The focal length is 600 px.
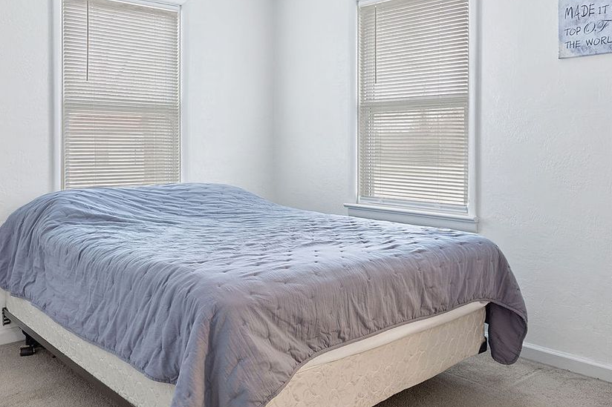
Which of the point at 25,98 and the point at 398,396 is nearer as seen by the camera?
the point at 398,396

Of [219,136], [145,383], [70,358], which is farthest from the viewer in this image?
[219,136]

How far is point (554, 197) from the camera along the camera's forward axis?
3.22 metres

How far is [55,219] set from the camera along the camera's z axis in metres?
3.04

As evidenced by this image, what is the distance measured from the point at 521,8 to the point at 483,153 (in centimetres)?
82

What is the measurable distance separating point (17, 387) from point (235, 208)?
1.52 meters

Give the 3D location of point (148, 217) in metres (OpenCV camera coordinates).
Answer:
(-0.88, 0.07, 3.25)

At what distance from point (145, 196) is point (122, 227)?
22.8 inches

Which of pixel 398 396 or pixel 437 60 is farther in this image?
pixel 437 60

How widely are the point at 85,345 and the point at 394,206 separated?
221 cm

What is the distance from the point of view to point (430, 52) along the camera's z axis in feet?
12.3

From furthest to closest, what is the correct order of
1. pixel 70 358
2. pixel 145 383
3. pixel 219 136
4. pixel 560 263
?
1. pixel 219 136
2. pixel 560 263
3. pixel 70 358
4. pixel 145 383

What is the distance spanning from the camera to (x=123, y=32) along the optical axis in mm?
3806

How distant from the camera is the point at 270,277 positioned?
2.07 metres

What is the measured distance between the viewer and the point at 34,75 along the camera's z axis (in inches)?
133

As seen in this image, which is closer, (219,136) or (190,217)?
(190,217)

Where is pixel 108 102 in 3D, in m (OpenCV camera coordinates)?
(-1.31, -0.67, 3.77)

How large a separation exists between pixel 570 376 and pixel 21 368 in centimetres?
277

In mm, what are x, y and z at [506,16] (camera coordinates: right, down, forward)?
(1093, -1049, 3317)

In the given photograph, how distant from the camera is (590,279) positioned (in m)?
3.12

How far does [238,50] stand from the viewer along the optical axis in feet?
14.5

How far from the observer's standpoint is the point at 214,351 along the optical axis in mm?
1886

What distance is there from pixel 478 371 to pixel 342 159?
1.69m
